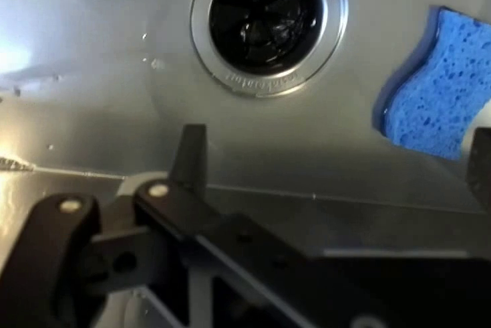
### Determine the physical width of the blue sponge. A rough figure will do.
about 73 mm

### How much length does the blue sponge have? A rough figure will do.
about 114 mm

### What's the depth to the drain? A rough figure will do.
about 394 mm

